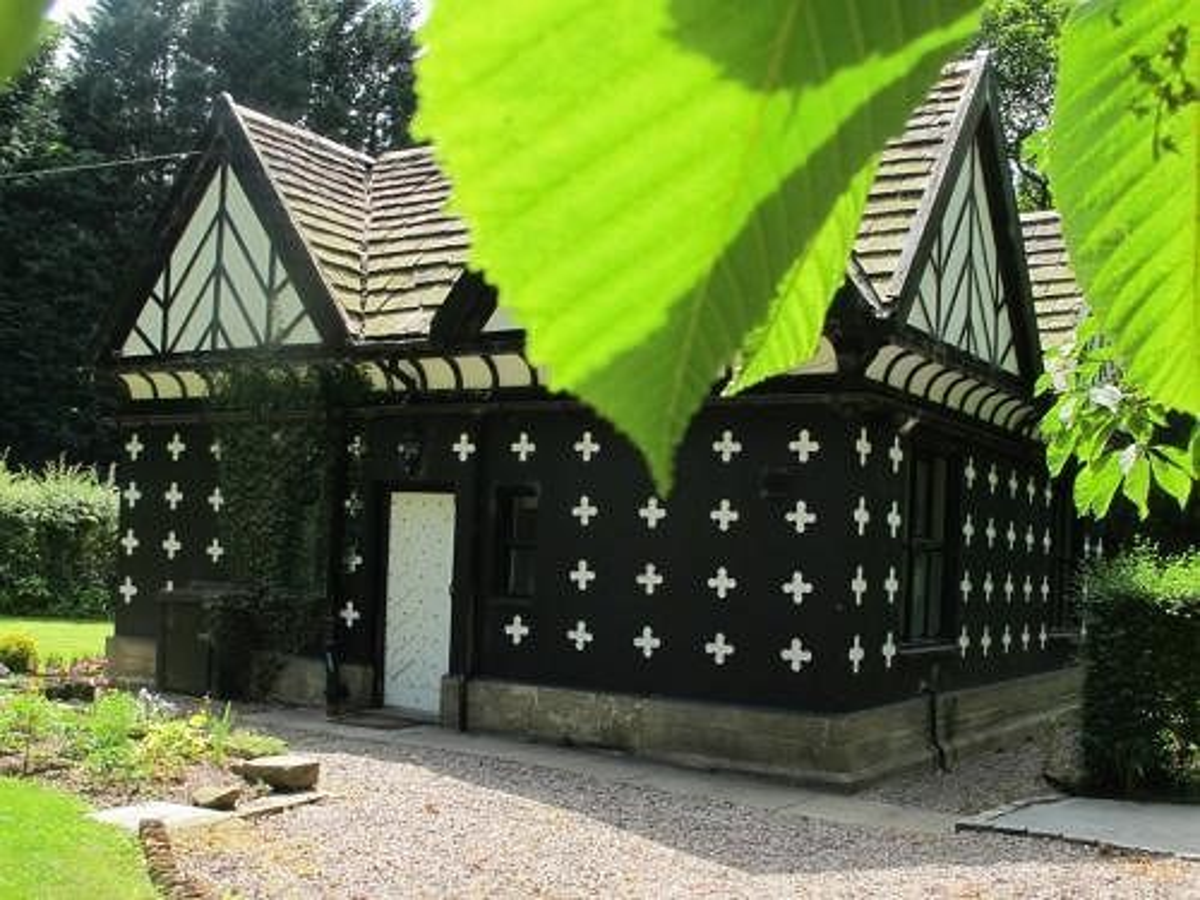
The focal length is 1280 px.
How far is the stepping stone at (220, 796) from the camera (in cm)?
783.2
